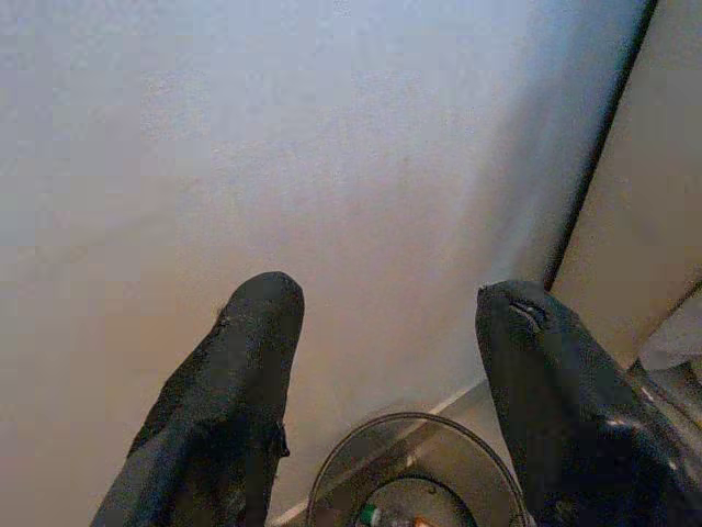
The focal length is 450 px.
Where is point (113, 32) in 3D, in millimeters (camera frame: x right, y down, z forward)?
(-90, -87, 165)

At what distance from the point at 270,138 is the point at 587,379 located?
0.678ft

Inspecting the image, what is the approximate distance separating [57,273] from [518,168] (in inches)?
14.64

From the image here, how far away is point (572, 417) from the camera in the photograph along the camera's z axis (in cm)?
6.2

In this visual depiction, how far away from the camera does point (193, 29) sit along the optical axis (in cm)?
18.0

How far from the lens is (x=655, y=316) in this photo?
461mm

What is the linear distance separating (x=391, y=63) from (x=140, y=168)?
0.148 m

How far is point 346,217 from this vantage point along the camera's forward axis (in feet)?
1.052

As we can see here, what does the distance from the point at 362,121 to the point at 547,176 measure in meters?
0.267

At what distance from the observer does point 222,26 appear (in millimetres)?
186

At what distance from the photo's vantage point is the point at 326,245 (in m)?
0.325

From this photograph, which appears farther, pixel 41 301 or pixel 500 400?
pixel 41 301

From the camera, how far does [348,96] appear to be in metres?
0.250

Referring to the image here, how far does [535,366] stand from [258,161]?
201 mm

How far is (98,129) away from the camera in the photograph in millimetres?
181

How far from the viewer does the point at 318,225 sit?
0.306 m

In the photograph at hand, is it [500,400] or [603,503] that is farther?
[500,400]

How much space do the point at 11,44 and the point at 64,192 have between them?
0.191 ft

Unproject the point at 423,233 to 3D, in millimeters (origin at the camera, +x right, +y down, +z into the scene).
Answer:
(62, -29, 399)

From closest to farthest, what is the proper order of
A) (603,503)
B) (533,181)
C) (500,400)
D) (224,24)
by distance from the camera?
(603,503), (500,400), (224,24), (533,181)

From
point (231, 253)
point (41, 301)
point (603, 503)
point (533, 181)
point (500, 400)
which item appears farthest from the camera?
point (533, 181)

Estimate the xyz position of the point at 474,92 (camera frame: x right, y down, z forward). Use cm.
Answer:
(8.6, -12.4, 31.8)

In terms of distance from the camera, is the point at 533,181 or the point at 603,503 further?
the point at 533,181
